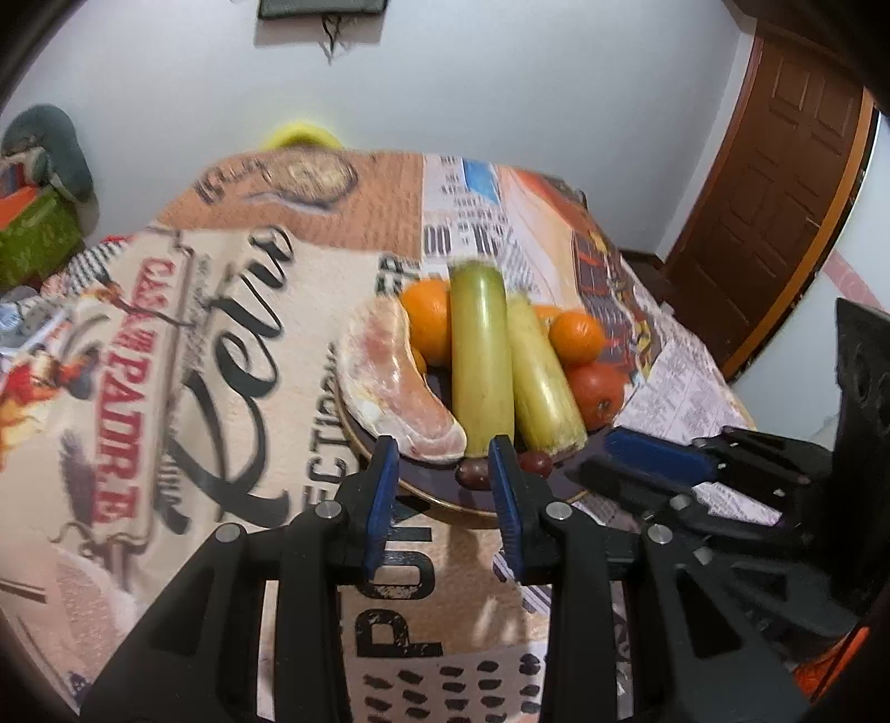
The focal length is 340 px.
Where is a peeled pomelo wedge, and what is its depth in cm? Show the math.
Position in the image: (384, 390)
Endpoints: (349, 411), (421, 376)
Apparent span = sqrt((421 - 349)^2 + (411 - 376)^2) = 80 px
Physical span: about 4.4 cm
Distance = focal length * physical span / apparent span = 340 * 4.4 / 80 = 18.7 cm
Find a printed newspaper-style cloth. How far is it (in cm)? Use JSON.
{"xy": [174, 407], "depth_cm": 16.4}
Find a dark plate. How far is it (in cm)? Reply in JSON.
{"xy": [434, 483], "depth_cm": 16.4}
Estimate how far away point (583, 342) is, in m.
0.203
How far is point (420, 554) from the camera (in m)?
0.157
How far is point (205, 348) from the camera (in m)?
0.192
